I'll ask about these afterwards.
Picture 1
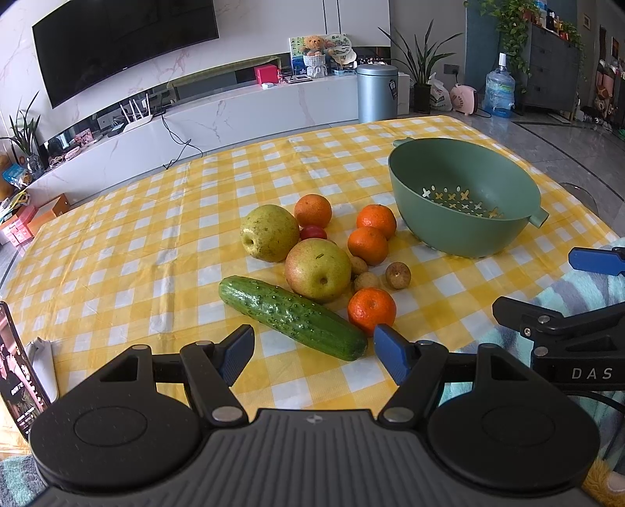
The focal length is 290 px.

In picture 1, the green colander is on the right.
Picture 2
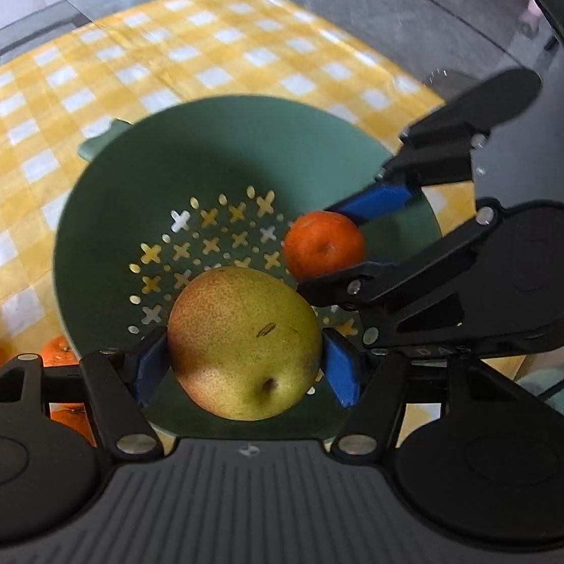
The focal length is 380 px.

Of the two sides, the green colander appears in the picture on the left.
